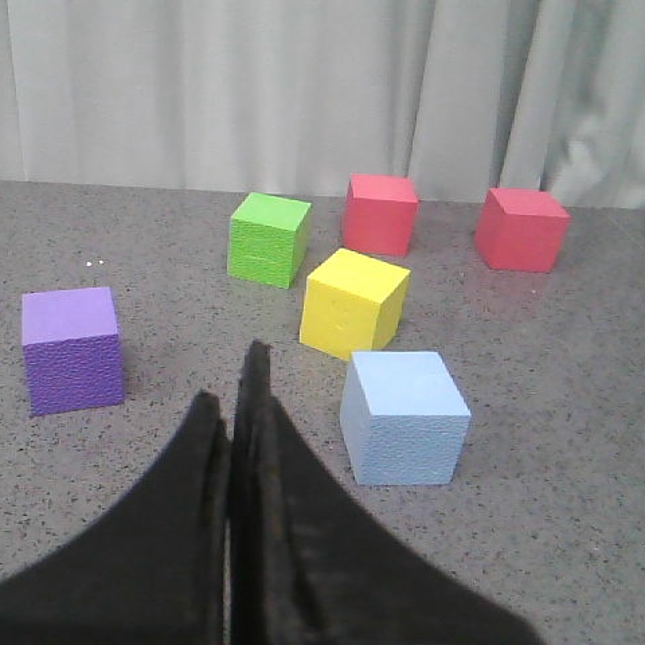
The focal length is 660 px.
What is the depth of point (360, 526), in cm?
7.8
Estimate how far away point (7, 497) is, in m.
0.384
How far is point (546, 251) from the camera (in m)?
0.633
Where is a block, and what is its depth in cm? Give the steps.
Pixel: (405, 413)
Endpoints: (405, 352), (405, 484)
Apparent size = 484 - 352 = 132 px
Actual size ~ 8.1 cm
Depth = focal length * actual size / apparent size = 660 * 8.1 / 132 = 40.5 cm
